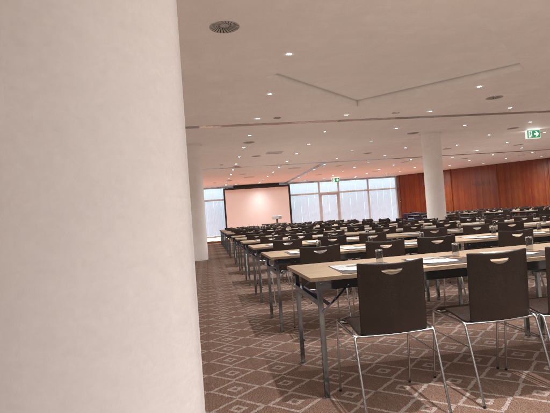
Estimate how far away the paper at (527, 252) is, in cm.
386.5
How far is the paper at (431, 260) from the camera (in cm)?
376.7
